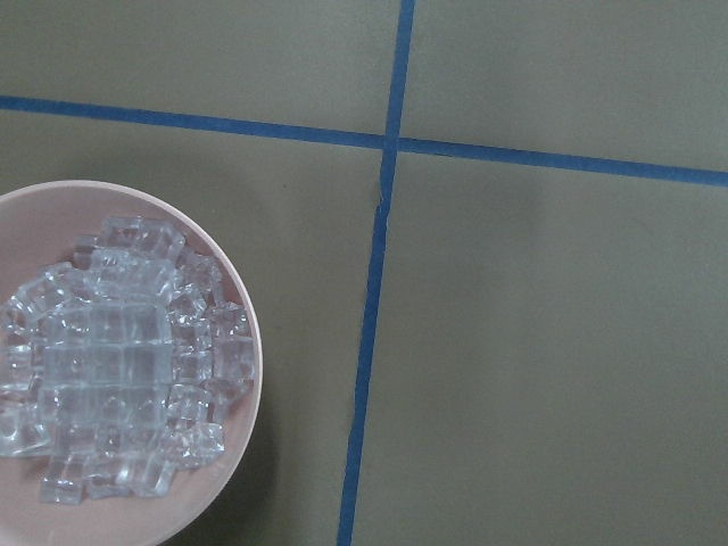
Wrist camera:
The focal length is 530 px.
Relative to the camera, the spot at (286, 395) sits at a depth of 37 cm.
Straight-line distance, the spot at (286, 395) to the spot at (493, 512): 16 cm.
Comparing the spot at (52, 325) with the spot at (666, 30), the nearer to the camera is the spot at (52, 325).
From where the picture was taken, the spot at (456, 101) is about 38 cm away.
